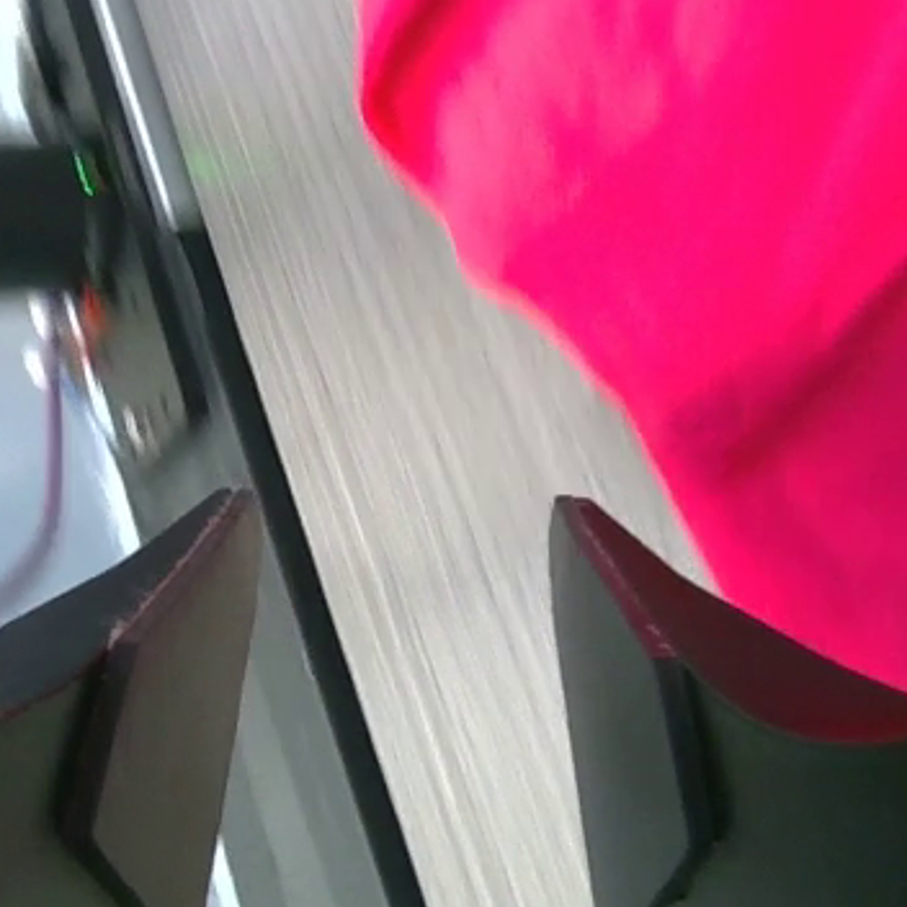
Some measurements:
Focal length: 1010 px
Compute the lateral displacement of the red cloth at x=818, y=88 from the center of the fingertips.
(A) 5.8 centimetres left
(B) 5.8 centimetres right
B
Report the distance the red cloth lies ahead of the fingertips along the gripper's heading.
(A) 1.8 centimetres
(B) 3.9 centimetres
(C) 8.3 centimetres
B
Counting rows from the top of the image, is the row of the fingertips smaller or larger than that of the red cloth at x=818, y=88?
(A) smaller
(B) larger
B
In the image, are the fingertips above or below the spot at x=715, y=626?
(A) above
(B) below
A
